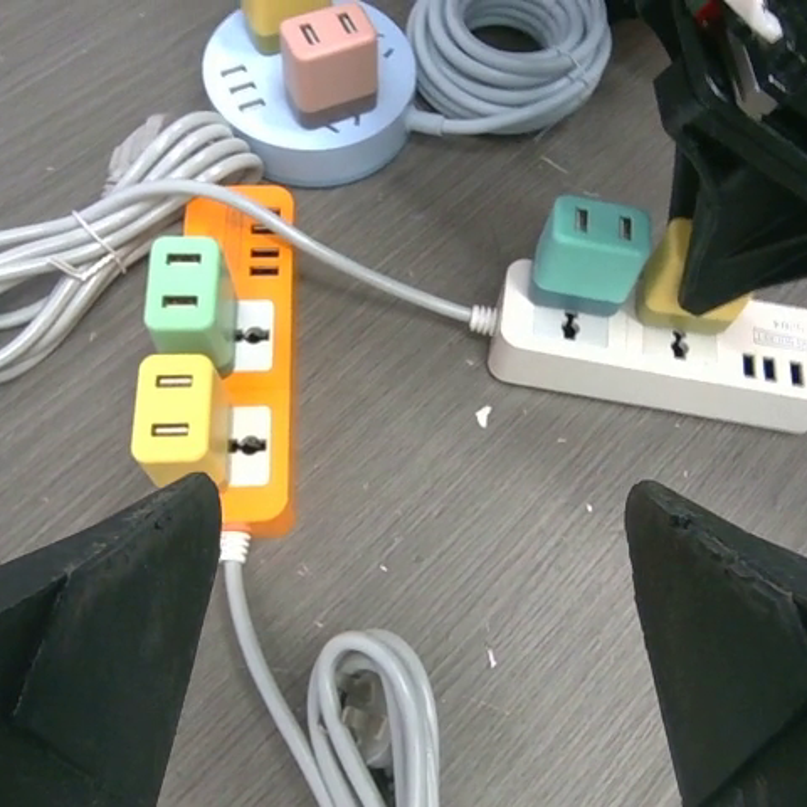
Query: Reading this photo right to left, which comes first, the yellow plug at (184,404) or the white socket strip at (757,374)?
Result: the white socket strip
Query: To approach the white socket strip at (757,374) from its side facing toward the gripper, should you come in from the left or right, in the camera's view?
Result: left
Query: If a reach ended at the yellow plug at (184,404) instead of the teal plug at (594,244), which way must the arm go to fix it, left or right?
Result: right
